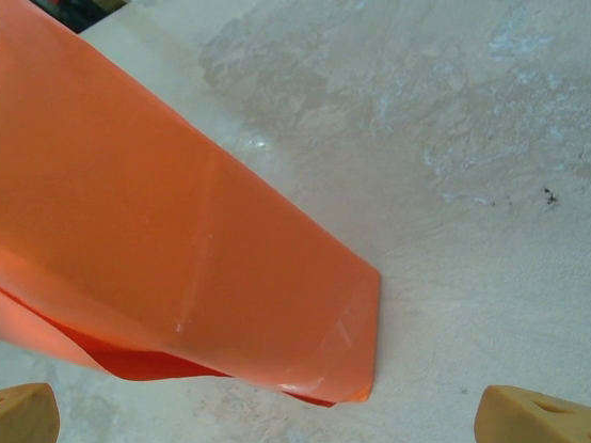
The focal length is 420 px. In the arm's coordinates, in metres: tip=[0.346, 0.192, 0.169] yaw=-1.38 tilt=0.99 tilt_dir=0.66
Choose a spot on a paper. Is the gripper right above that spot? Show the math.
Paper: pixel (169, 235)
Where the gripper would land: (441, 413)
Error right in the image ≈ -0.027 m
Error up in the image ≈ 0.045 m
Image right, in the arm's axes = (cos(yaw), sin(yaw)) = (cos(-1.38), sin(-1.38)) = (0.190, -0.982)
Image up, in the arm's axes = (-sin(yaw), cos(yaw)) = (0.982, 0.190)
Move = error right × image right + error up × image up = -0.027 × (0.190, -0.982) + 0.045 × (0.982, 0.190) = (0.039, 0.035) m
Target = tip + move = (0.346, 0.192) + (0.039, 0.035) = (0.385, 0.227) m
Distance to move = √(0.039² + 0.035²) = 0.052 m
Lined up (within 0.02 m)? 0.052 ≥ 0.02, so no
